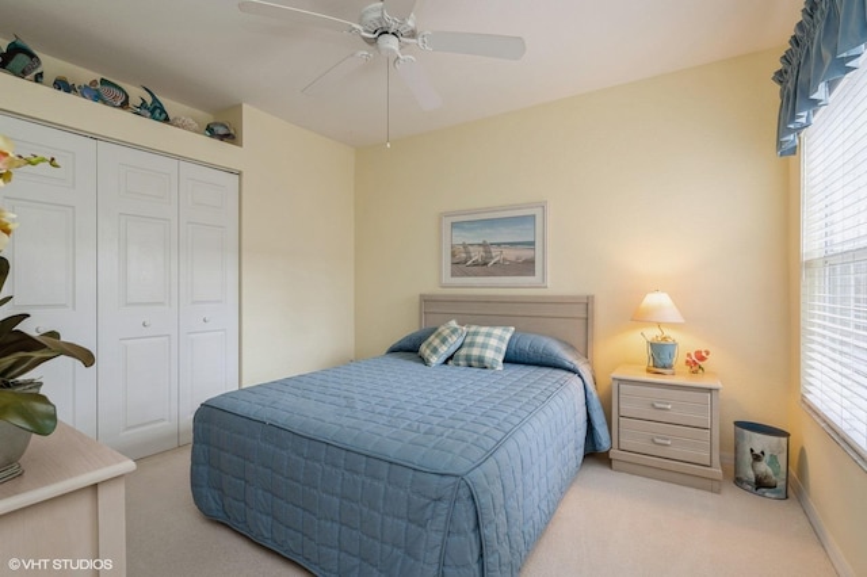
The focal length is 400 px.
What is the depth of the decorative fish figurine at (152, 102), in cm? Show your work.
Edge pixels: (134, 107), (170, 119)
True size ≈ 26.7 cm
Size in pixels = √((170 − 134)² + (119 − 107)²) = 38 px
Depth = focal length × true size / size in pixels = 400 × 26.7 / 38 = 281.1 cm
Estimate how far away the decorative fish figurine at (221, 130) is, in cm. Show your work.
Edge pixels: (205, 127), (235, 136)
True size ≈ 25.2 cm
Size in pixels = √((235 − 205)² + (136 − 127)²) = 31 px
Depth = focal length × true size / size in pixels = 400 × 25.2 / 31 = 325.2 cm
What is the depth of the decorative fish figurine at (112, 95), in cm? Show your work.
Edge pixels: (89, 84), (129, 102)
True size ≈ 29.0 cm
Size in pixels = √((129 − 89)² + (102 − 84)²) = 44 px
Depth = focal length × true size / size in pixels = 400 × 29.0 / 44 = 263.6 cm
